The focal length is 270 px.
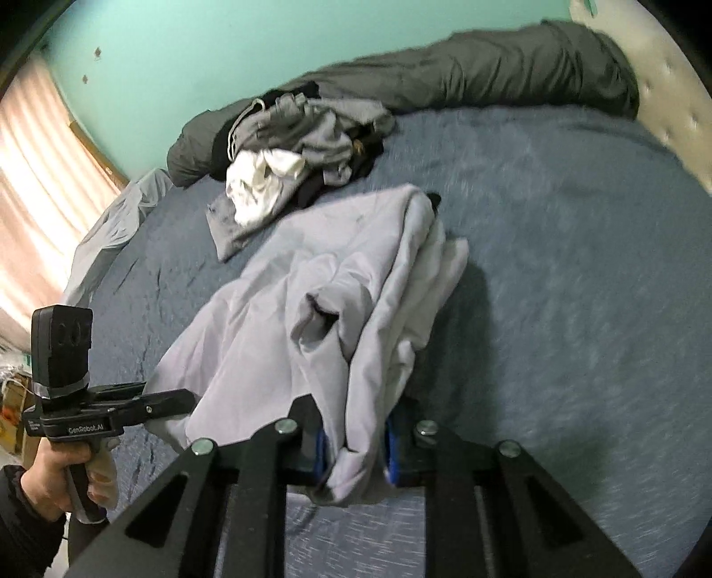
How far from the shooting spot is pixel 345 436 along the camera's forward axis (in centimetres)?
7.9

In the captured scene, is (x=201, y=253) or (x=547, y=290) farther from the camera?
(x=201, y=253)

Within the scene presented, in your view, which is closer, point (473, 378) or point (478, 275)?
point (473, 378)

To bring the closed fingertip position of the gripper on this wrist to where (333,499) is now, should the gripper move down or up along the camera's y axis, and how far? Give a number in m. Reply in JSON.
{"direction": "down", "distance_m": 0.025}

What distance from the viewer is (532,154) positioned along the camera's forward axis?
375 millimetres

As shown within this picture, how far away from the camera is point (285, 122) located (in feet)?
1.479

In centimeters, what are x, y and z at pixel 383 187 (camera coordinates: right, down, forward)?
(5.5, -21.0, 45.8)

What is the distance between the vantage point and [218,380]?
0.474 feet

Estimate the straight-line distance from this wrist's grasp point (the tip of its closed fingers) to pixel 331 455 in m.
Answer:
0.056

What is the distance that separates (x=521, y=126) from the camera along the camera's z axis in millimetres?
434

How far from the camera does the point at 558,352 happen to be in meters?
0.213

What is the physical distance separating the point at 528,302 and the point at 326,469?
0.897 feet

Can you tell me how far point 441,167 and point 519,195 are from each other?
6.31 inches

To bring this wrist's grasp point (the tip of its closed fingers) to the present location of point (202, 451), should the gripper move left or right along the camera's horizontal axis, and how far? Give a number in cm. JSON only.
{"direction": "left", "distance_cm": 4.7}

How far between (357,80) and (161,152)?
138.1 cm

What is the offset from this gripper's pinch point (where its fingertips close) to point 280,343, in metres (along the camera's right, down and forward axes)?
(-0.038, -0.017, 0.007)

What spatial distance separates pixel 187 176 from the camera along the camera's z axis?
3.060ft

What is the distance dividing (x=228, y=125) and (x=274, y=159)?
231 millimetres

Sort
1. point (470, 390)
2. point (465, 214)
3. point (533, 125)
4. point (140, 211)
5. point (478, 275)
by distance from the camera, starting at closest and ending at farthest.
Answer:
point (470, 390), point (478, 275), point (465, 214), point (533, 125), point (140, 211)

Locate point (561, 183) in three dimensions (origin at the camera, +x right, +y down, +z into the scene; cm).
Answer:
(33.6, -19.5, 31.4)

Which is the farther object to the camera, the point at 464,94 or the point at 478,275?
the point at 464,94

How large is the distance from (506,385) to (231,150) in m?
0.712

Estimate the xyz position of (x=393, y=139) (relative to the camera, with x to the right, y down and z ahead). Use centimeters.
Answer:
(9.7, -39.6, 56.6)

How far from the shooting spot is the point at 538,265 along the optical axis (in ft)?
0.885

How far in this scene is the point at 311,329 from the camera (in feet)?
0.321

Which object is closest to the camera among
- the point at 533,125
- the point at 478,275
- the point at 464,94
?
the point at 478,275

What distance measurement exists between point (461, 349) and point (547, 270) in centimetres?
14.7
